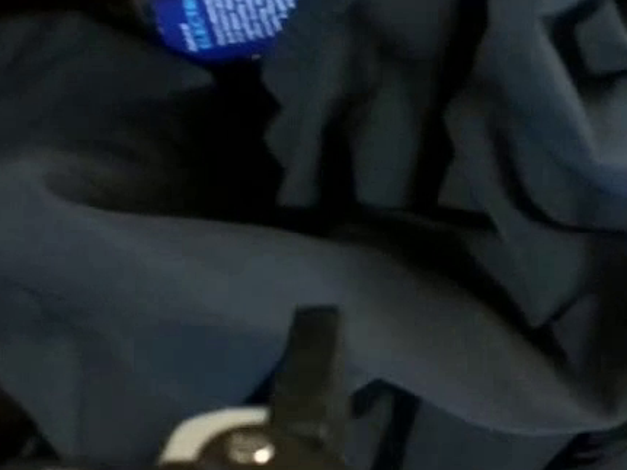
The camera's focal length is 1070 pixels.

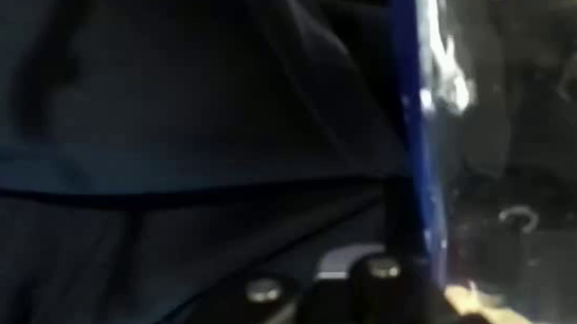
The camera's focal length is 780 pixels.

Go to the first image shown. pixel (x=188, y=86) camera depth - 394 mm
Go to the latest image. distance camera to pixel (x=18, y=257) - 351 mm
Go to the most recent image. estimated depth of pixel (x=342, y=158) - 327 mm
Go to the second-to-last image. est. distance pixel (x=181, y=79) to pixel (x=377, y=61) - 80 mm
